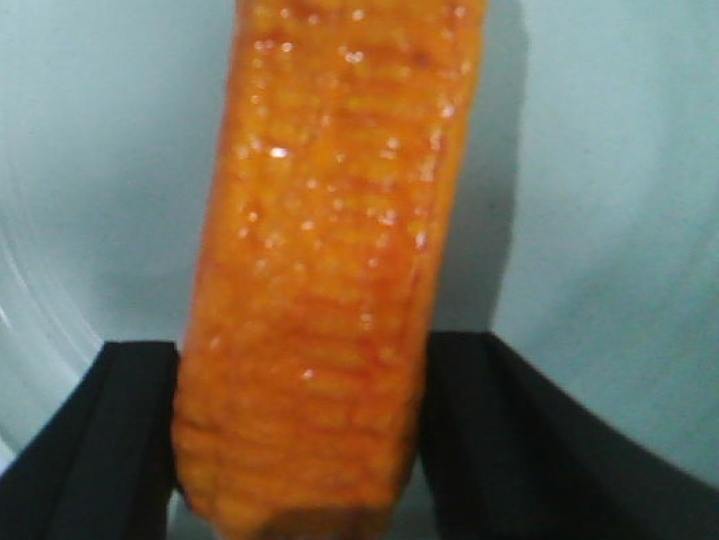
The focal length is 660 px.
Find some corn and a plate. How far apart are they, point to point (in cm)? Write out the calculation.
Corn: pixel (360, 11), depth: about 9.2 cm
Plate: pixel (51, 35), depth: about 16.4 cm
Offset in the image plane: about 6.9 cm
Depth offset = 16.4 - 9.2 = 7.2 cm
Total distance = sqrt(offset in the image plane^2 + depth offset^2) = sqrt(6.9^2 + 7.2^2) = 10.0 cm
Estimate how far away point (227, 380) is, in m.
0.096
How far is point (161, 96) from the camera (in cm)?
15.8
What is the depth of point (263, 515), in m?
0.097
